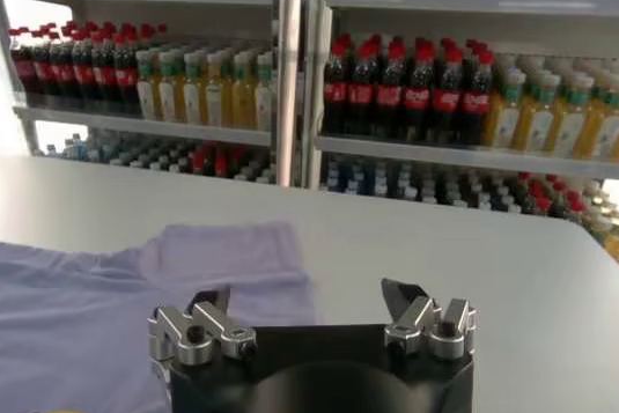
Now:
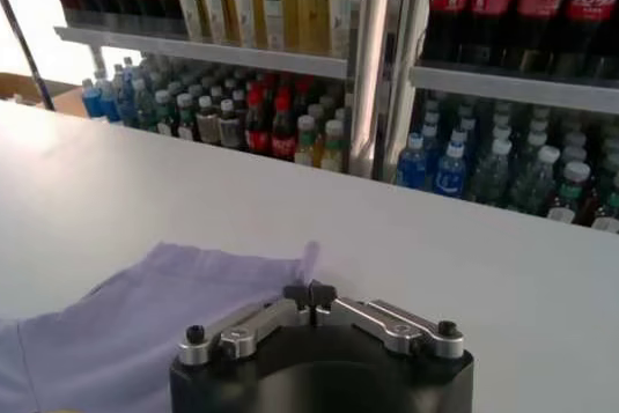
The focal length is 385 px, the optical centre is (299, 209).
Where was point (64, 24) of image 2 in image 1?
[23, 105]
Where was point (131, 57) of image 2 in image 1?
[79, 133]
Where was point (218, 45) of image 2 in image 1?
[167, 122]
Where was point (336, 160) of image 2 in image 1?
hidden
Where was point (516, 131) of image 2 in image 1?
[390, 179]
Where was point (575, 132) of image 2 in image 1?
[428, 179]
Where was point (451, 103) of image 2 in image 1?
[347, 164]
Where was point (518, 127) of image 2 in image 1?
[391, 177]
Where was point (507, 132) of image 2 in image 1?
[384, 180]
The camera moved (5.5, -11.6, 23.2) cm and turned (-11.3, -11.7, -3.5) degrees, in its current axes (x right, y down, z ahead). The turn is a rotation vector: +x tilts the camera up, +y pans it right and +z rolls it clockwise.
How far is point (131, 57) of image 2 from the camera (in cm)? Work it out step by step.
In image 1: (79, 133)
Lens distortion: small
Without the rotation = (79, 133) rotated by (11.3, 11.7, 3.5) degrees = (171, 50)
Disparity in x = 171 - 131 = 40 px
Pixels from centre = 171 - 299 = -128 px
Depth = (focal length · move right - pixels from centre · move ahead) / disparity = (385 · 5.5 - (-128) · 23.2) / 40 = (2117.5 - (-2969.6)) / 40 = 5087.1 / 40 = 127.2 cm
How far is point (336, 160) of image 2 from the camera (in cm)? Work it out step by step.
In image 1: hidden, so can't triangulate
Estimated depth ≈ 91.6 cm
